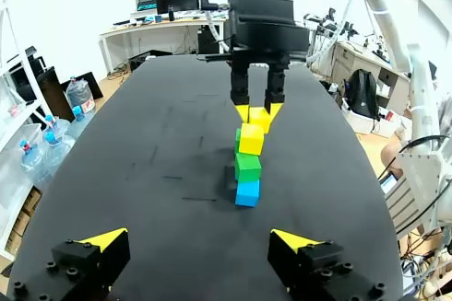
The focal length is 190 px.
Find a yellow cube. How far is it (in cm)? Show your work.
Pixel: (251, 133)
Endpoints: (249, 153), (253, 124)
Apparent size = sqrt((253 - 249)^2 + (153 - 124)^2) = 29 px
Physical size: about 3.9 cm
Distance = focal length * physical size / apparent size = 190 * 3.9 / 29 = 25.6 cm
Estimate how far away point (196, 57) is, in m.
0.723
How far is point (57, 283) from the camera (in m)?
0.046
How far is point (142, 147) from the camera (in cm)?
36.9
